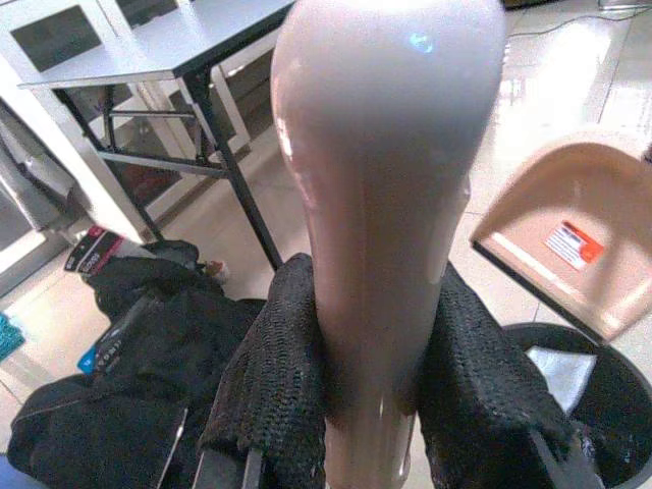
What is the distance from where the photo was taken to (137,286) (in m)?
0.992

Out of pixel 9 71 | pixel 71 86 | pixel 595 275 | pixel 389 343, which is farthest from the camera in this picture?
pixel 9 71

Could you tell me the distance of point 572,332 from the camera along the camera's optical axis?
0.553 metres

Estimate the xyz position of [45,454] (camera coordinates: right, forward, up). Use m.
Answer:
(-0.453, 0.660, -0.327)

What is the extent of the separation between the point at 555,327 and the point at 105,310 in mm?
974

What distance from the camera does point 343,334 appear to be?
0.210ft

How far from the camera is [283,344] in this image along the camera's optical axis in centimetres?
6.4

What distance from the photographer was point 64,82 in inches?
34.01

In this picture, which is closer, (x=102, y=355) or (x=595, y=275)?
(x=595, y=275)

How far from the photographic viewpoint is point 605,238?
22.18 inches

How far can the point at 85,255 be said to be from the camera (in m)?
1.003

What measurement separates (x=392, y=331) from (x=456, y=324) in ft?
0.044

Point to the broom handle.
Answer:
(382, 204)

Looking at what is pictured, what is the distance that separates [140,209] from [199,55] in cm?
78.7

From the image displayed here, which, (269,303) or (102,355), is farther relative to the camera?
(102,355)

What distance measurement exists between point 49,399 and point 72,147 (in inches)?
37.13

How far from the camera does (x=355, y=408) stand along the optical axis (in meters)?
0.073

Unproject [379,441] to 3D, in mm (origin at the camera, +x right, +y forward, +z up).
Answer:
(10, 82, -38)
